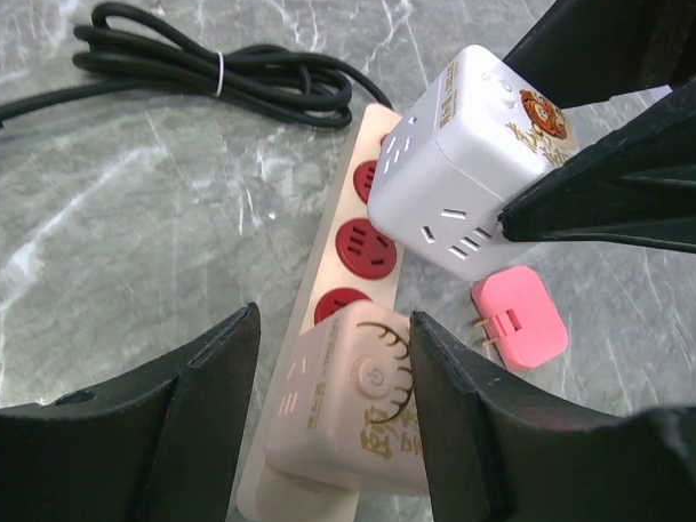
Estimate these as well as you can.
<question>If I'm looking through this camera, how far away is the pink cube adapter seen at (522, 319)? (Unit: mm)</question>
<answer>About 293 mm.</answer>
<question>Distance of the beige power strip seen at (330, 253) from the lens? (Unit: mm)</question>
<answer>About 236 mm.</answer>
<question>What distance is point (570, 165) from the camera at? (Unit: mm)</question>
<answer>About 125 mm.</answer>
